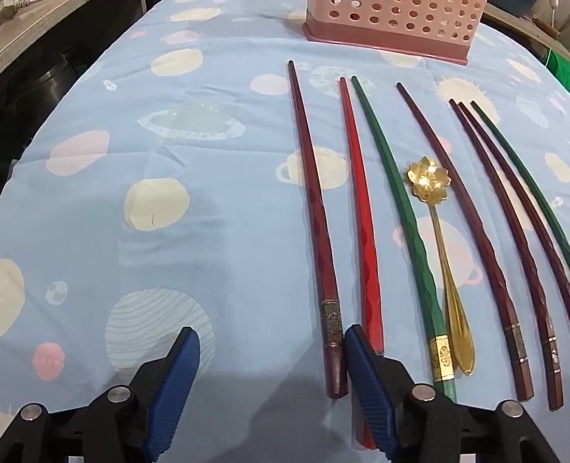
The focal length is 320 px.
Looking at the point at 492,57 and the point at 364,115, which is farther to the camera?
the point at 492,57

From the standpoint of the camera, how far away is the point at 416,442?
5.9 centimetres

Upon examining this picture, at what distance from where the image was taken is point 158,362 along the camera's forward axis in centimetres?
8.9

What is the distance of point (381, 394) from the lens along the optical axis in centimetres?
7.7

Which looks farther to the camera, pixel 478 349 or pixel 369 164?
pixel 369 164

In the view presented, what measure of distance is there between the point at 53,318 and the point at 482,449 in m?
0.174

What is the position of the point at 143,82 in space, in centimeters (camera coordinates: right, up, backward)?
(-11.1, 12.1, -21.8)

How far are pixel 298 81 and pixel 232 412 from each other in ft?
0.720

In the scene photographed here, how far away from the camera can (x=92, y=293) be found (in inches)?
4.98

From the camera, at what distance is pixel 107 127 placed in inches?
7.42

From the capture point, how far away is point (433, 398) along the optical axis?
0.070 meters

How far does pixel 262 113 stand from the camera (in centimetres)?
19.8

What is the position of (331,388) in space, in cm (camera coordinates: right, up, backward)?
(1.9, -6.1, -11.4)

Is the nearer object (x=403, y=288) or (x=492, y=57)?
(x=403, y=288)

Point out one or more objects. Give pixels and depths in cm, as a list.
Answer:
- bright red chopstick (359, 213): 15.8 cm
- gold flower-shaped spoon (437, 223): 16.1 cm

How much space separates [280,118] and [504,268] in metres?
0.164

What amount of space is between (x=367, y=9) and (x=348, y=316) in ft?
0.878

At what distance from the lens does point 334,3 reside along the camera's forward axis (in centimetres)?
23.4
